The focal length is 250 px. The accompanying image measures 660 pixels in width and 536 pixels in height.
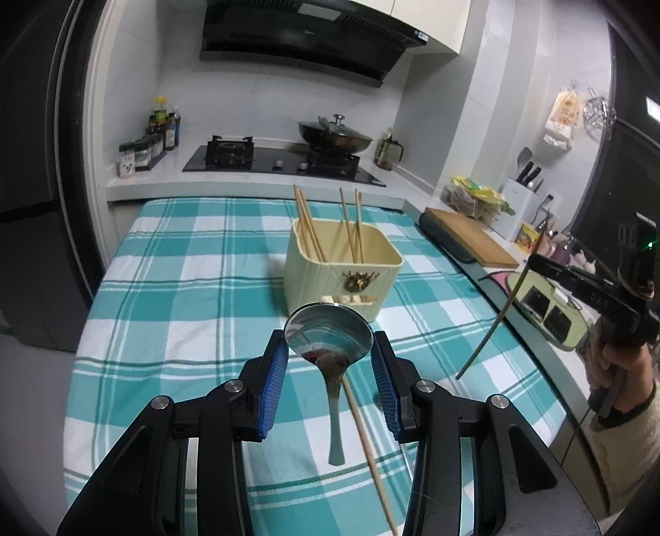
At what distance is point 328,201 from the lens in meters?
0.806

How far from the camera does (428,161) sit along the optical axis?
1.046 meters

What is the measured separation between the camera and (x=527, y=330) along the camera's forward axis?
447 mm

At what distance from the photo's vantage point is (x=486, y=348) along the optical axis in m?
0.436

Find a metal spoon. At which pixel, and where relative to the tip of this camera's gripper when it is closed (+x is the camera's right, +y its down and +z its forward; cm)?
(329, 339), offset (0.1, -0.4, -1.5)

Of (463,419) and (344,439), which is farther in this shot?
(344,439)

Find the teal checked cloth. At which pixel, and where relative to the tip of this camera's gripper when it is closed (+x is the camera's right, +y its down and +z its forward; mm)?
(177,297), offset (-250, 6, 242)

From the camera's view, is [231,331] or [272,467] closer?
[272,467]

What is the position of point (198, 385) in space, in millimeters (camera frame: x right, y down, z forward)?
(-164, 143, 271)

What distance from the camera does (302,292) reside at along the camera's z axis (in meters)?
0.359

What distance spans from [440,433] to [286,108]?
52.34 inches

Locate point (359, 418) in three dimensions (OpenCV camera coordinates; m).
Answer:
(0.040, 0.184, 0.285)

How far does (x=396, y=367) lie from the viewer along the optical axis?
90 millimetres

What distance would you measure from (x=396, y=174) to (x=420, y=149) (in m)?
0.198

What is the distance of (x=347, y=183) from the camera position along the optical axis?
2.845 ft

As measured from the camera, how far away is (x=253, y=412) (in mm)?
70

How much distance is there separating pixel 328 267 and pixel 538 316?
494 mm

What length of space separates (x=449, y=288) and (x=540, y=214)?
2.417ft

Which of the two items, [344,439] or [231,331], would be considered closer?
[344,439]
